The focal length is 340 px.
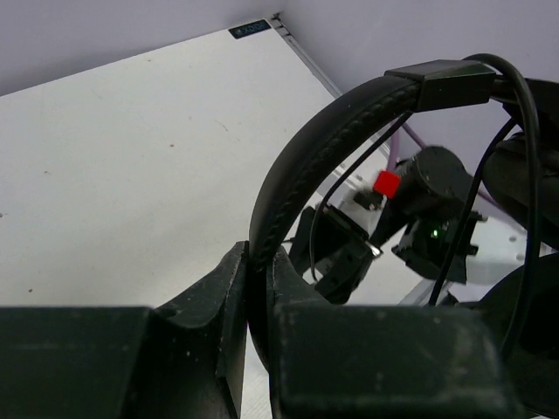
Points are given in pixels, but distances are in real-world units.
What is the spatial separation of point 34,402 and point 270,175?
0.310 feet

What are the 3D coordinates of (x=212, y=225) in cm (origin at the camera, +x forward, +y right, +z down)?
(59.7, -10.5, 2.2)

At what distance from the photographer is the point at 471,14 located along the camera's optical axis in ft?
1.877

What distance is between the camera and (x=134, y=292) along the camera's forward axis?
1.711 ft

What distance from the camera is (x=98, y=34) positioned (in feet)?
2.013

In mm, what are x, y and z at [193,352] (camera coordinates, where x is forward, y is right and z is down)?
(49, -12, 20)

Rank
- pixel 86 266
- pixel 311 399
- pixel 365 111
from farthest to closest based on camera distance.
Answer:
pixel 86 266 → pixel 365 111 → pixel 311 399

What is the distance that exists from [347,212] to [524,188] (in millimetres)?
202

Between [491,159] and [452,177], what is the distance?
20.6 cm

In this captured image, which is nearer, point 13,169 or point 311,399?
point 311,399

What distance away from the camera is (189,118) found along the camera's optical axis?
669 millimetres

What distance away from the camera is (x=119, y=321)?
0.111 ft

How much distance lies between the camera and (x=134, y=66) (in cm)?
68.1

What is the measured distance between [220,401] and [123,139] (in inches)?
24.48

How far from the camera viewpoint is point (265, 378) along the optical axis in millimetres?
61

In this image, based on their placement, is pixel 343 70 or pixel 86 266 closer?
pixel 86 266

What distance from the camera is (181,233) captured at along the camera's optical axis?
0.577m

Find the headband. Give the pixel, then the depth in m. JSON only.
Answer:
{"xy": [297, 166], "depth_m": 0.105}
